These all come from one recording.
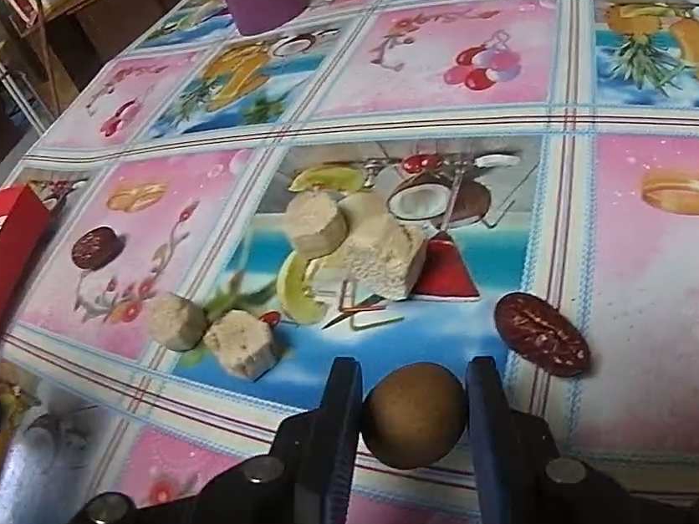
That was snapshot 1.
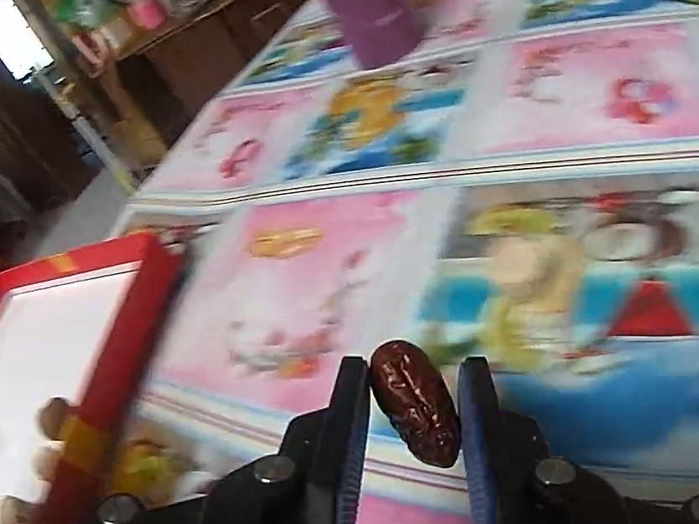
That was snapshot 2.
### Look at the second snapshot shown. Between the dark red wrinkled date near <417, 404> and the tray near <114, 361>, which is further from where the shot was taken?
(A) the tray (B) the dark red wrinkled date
A

